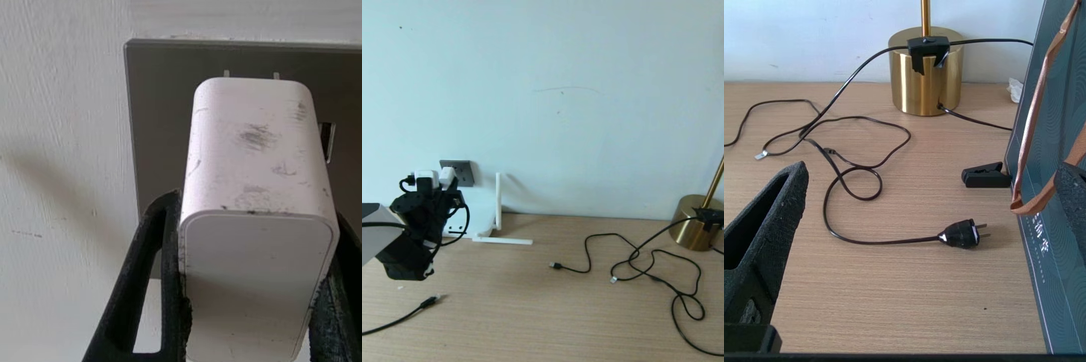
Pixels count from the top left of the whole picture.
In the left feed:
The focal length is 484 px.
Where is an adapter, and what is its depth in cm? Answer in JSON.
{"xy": [255, 230], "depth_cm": 9.1}
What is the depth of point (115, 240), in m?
0.18
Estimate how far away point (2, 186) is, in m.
0.17
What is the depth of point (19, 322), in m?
0.21
